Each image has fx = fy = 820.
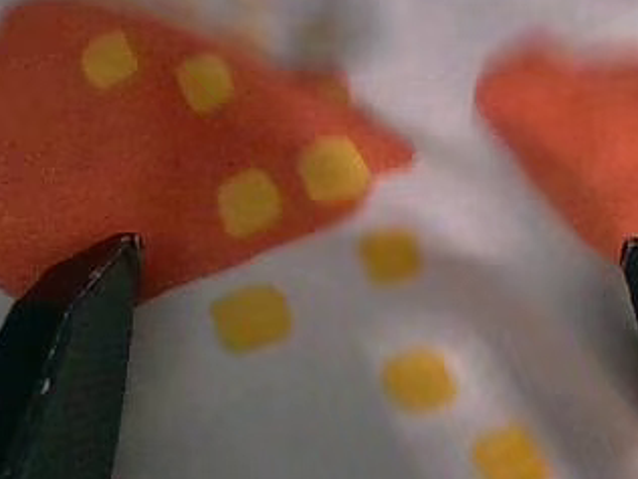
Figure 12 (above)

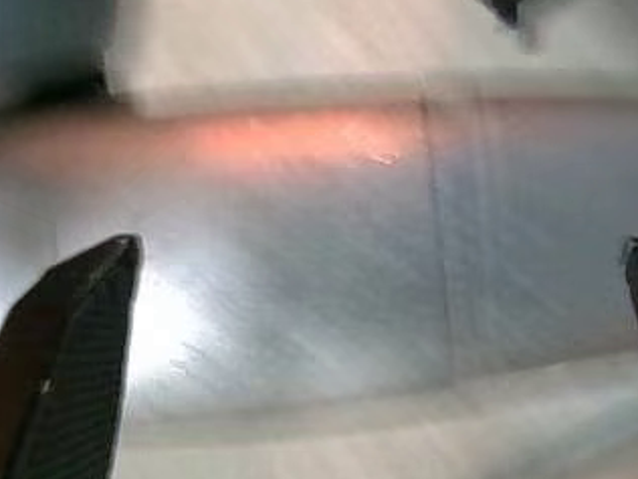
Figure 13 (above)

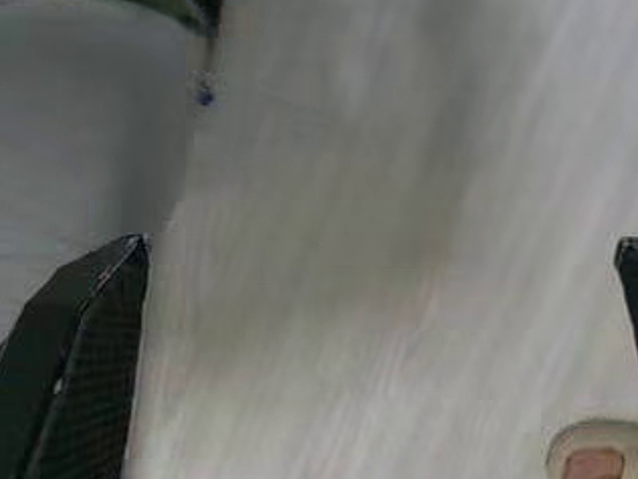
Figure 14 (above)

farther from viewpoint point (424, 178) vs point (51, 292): Point (424, 178).
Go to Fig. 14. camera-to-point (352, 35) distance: 22.9 in.
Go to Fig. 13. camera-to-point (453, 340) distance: 7.0 in.
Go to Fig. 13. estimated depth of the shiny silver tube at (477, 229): 6.8 in.
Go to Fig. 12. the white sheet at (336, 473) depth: 3.9 in.
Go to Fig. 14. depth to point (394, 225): 25.4 in.
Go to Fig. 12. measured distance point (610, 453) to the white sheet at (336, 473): 1.5 in.
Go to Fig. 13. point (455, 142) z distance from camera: 6.8 in.
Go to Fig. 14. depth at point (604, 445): 28.6 in.
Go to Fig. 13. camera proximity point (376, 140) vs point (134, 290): Point (134, 290).
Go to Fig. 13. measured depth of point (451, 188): 6.8 in.
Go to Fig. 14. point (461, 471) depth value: 29.3 in.
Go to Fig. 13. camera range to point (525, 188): 6.8 in.
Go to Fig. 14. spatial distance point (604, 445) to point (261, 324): 12.5 in.
